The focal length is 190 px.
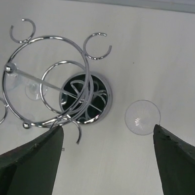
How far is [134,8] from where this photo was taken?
55.1 cm

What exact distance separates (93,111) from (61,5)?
353 mm

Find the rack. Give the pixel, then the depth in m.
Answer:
(103, 98), 0.508 m

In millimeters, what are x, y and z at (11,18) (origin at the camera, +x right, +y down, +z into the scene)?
(-276, -255, 652)

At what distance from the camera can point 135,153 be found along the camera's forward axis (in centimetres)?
47.5

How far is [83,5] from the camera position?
0.595 m

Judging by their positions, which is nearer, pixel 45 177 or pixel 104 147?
pixel 45 177

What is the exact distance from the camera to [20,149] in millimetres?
98

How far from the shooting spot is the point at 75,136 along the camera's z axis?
1.717 feet

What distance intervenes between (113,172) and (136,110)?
0.166m

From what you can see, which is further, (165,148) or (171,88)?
(171,88)

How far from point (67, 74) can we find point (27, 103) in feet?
0.478

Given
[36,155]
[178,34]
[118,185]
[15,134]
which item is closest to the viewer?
[36,155]

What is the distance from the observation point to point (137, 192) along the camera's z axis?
1.501 feet

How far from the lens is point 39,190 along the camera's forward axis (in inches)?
3.97

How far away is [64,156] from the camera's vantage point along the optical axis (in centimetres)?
52.2

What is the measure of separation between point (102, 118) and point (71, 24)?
0.979 feet

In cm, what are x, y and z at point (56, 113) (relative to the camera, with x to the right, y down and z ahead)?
(-11.3, 4.4, 54.7)
